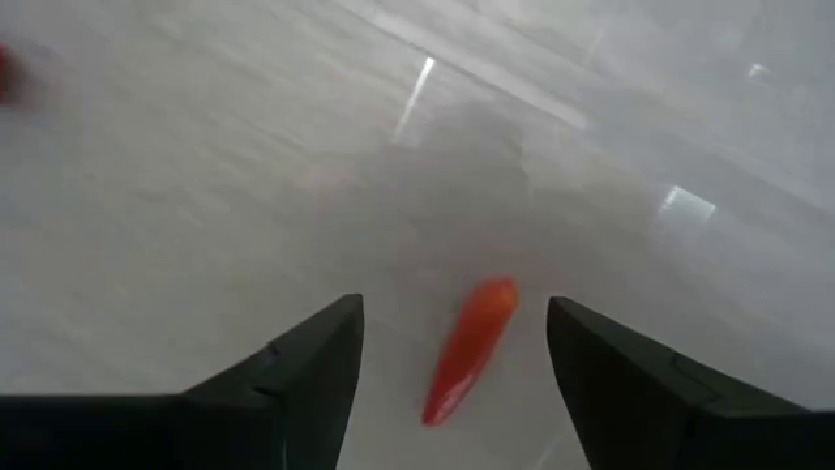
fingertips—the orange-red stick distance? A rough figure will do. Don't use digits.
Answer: Three centimetres.
